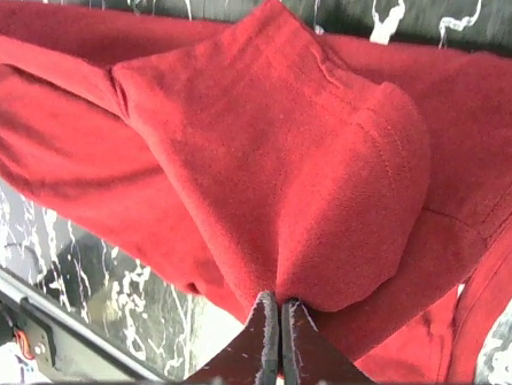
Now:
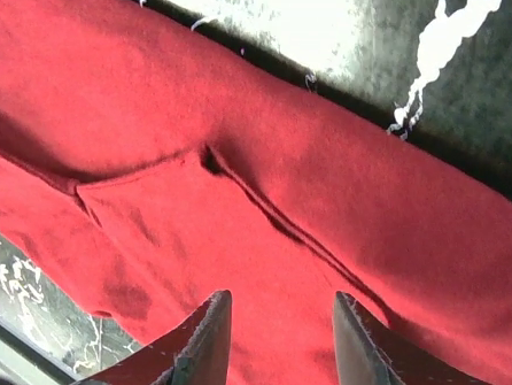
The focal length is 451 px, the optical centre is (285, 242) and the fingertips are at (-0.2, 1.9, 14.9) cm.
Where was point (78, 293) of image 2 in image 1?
[174, 273]
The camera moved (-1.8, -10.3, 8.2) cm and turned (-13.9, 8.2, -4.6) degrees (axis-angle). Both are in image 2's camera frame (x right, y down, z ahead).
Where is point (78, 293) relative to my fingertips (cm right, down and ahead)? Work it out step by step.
Same point in image 1: (174, 273)
Lens distortion: small
Corrected for the turn = (174, 273) rotated by (13.9, -8.2, 4.6) degrees = (102, 149)
Parallax in y = 149 - 293 = -144 px
Pixels from centre = 149 - 242 = -93 px
Depth = (focal length × move down - pixels from centre × move ahead) / parallax = (451 × (-10.3) - (-93) × 8.2) / (-144) = (-4645.3 - (-762.6)) / (-144) = -3882.7 / (-144) = 27.0 cm
Right of the camera = (x - centre x) × depth / focal length = (78 - 285) × 27.0 / 451 = -12.4 cm
Down from the camera = (y - centre y) × depth / focal length = (293 - 242) × 27.0 / 451 = 3.1 cm
From the fingertips = (right, down, depth) - fingertips = (-12.4, 3.1, 27.0) - (-0.2, 1.9, 14.9) = (-12.2, 1.2, 12.1) cm
If I closed now, would that point be between the fingertips? no
